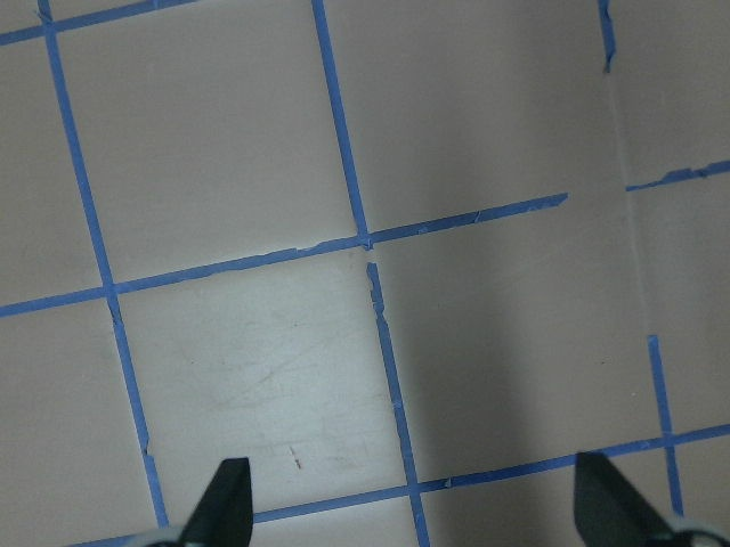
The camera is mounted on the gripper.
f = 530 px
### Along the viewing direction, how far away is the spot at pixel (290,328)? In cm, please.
48.9

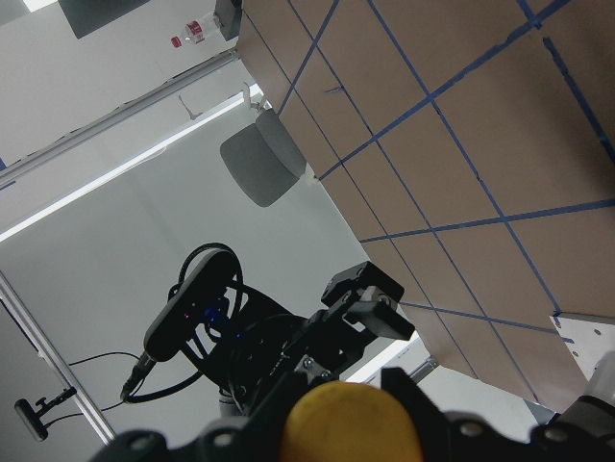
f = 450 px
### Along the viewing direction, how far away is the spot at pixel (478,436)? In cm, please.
10.8

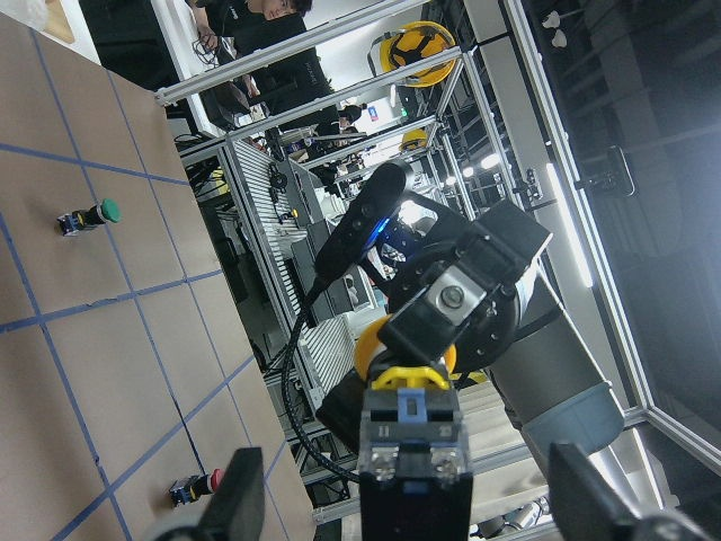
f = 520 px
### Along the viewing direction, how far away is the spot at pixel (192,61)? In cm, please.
205.4

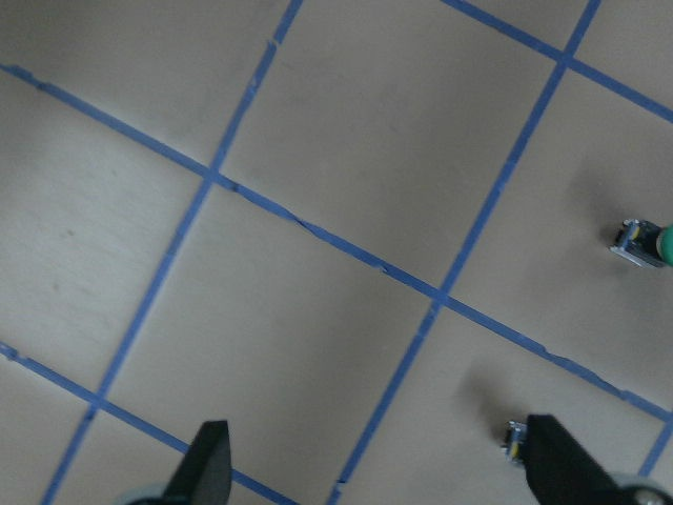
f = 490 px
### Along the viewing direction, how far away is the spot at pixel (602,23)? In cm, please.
43.4

